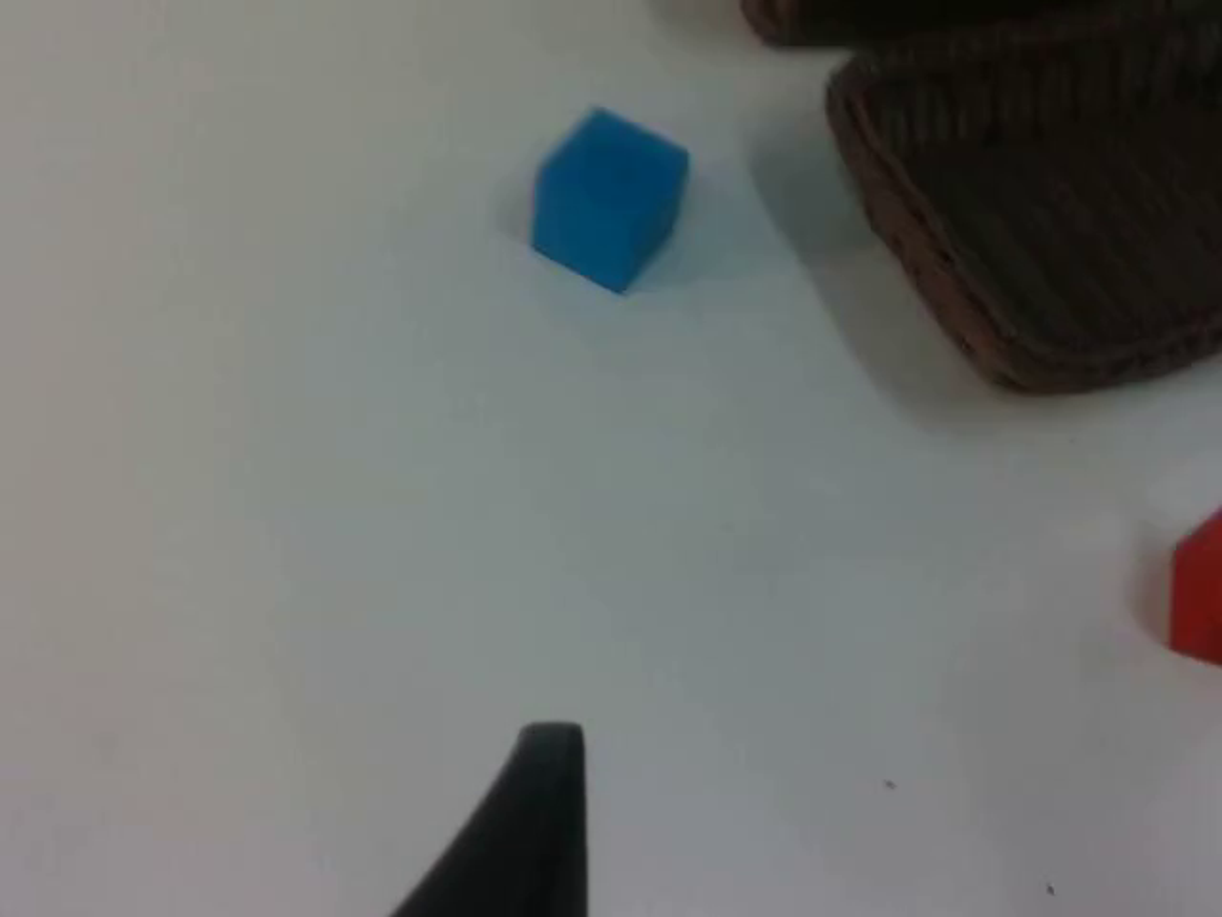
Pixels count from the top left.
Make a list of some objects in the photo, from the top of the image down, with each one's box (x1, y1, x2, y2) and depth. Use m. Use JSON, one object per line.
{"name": "brown wicker basket", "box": [827, 13, 1222, 392], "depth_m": 0.562}
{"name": "blue cube", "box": [533, 109, 689, 294], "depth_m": 0.483}

